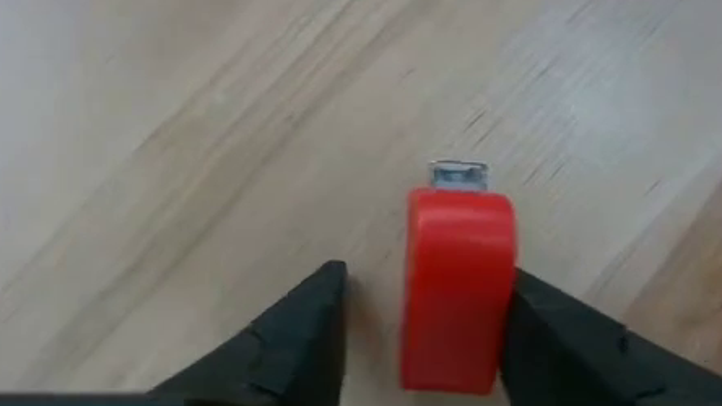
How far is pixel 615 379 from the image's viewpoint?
2.43 inches

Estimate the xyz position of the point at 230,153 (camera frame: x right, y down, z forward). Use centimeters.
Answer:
(-2.6, -1.0, 10.6)

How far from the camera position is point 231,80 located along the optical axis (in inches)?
4.18

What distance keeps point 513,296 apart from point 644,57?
2.27 inches

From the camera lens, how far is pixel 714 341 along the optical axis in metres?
0.107

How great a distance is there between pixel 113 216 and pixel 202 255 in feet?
0.065

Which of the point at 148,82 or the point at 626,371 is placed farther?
the point at 148,82

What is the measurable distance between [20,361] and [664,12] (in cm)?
14.9

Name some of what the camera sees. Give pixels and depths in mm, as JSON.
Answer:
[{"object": "small red stapler", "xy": [459, 289], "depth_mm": 88}]

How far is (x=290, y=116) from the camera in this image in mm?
106

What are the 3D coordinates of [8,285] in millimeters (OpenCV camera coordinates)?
(-71, 17, 107)

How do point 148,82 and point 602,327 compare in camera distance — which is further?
point 148,82

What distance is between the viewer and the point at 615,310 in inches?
4.19

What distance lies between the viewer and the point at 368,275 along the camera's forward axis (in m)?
0.107

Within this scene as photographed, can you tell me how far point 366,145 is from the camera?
0.348ft

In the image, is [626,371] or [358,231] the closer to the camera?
[626,371]

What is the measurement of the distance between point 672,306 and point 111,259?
115 millimetres

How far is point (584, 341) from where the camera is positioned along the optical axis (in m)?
0.071
